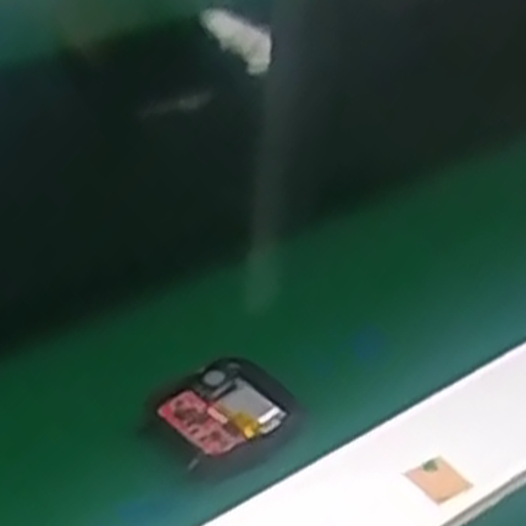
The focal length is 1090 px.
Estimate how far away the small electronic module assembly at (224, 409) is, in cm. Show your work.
Edges: (196, 461), (282, 387)
Actual size ≈ 3.7 cm
Size in the image = √((282 - 196)² + (461 - 387)²) = 113 px
Distance = focal length × actual size / size in the image = 1090 × 3.7 / 113 = 35.7 cm
